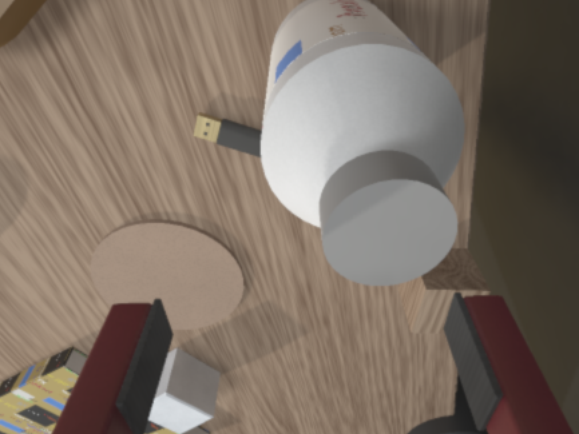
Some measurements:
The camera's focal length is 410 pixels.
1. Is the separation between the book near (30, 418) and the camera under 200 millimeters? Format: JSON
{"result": false}
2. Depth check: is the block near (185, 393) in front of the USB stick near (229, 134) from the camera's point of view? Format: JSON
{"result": false}
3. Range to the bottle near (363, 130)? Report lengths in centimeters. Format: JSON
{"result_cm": 9.7}
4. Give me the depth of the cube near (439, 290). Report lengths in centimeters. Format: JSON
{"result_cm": 23.7}
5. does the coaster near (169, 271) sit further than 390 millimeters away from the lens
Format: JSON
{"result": false}
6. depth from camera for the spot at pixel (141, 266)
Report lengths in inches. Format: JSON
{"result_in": 10.7}
